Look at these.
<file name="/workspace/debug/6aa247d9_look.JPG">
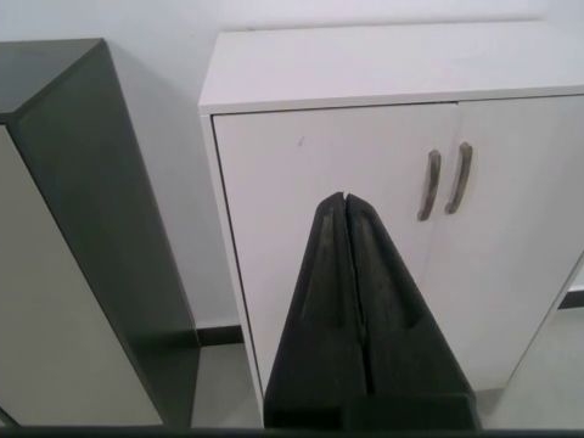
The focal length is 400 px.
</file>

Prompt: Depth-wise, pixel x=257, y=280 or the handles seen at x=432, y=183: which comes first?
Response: the handles seen at x=432, y=183

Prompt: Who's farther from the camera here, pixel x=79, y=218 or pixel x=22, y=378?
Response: pixel x=22, y=378

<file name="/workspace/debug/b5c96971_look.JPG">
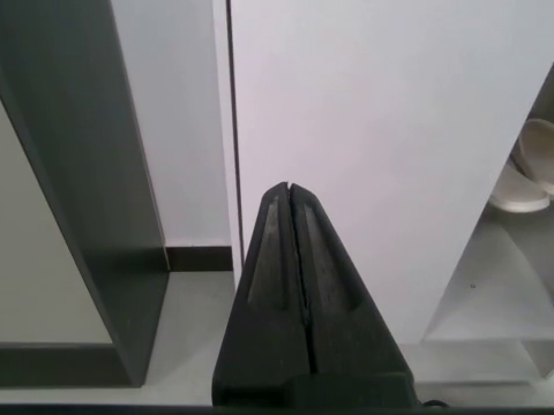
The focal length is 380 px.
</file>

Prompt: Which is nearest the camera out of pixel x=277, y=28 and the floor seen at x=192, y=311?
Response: pixel x=277, y=28

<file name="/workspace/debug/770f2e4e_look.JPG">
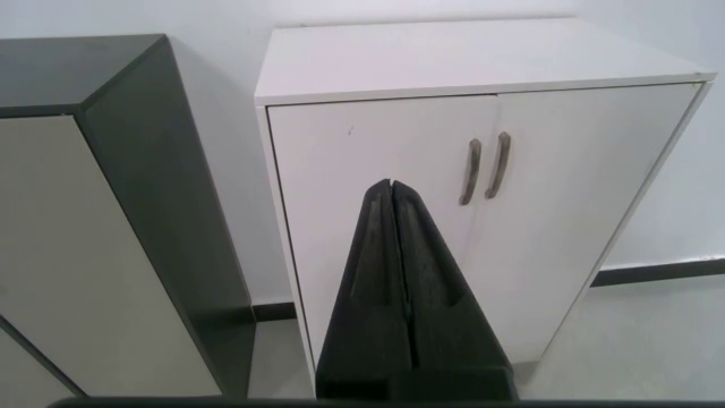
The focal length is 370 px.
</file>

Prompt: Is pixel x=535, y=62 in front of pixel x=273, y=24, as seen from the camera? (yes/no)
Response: yes

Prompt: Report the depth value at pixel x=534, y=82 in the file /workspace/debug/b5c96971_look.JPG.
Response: around 285 mm

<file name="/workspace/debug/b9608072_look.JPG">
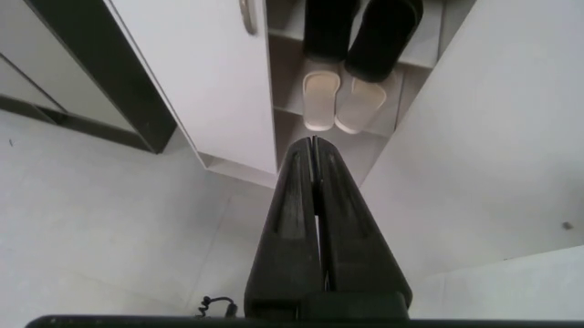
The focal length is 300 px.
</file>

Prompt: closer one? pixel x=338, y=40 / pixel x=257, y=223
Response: pixel x=338, y=40

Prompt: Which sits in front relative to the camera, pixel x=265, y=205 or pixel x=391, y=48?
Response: pixel x=391, y=48

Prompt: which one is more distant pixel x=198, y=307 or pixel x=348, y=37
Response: pixel x=198, y=307

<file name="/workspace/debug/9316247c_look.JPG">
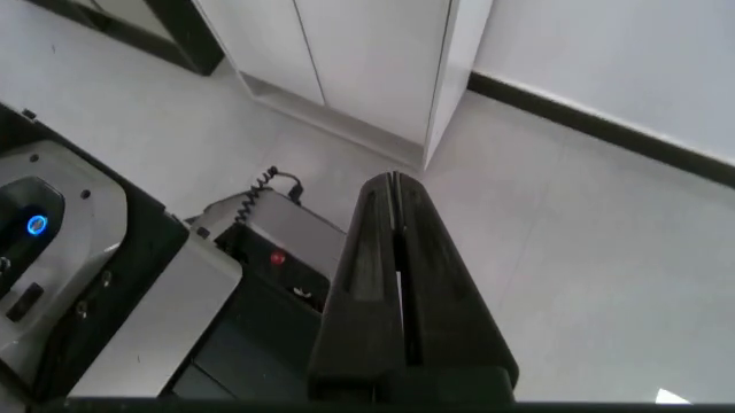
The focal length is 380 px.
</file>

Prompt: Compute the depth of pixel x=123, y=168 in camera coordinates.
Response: around 963 mm

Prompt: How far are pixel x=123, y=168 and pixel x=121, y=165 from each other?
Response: around 10 mm

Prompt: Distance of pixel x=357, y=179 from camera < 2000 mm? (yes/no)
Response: yes

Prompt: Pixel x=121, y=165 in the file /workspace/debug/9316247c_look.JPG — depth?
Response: around 965 mm

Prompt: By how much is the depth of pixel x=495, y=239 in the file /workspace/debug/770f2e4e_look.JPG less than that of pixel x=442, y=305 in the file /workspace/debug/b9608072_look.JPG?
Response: 285 mm

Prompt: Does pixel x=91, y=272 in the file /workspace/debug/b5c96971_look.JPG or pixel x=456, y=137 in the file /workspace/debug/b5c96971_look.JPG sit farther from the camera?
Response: pixel x=91, y=272 in the file /workspace/debug/b5c96971_look.JPG

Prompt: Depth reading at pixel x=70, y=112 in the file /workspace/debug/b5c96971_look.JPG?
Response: around 367 mm

